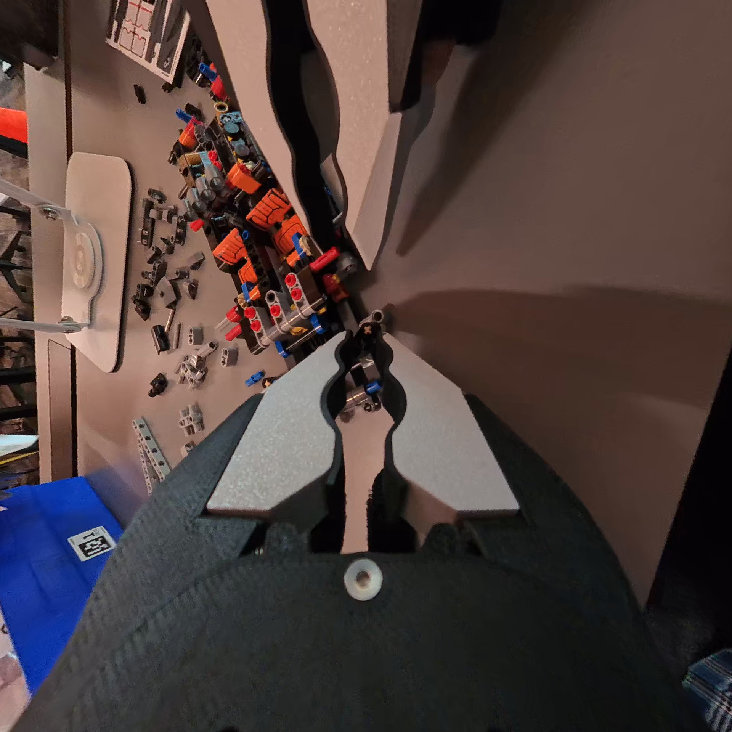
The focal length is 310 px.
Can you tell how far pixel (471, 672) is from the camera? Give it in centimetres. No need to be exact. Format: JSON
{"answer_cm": 4}
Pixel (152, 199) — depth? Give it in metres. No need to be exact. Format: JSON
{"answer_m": 0.28}
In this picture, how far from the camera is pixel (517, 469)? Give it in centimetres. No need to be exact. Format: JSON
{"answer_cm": 7}
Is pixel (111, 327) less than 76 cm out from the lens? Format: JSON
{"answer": true}
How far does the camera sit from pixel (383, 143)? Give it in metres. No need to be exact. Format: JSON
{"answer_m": 0.10}
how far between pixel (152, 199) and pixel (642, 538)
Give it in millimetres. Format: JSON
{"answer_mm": 405}
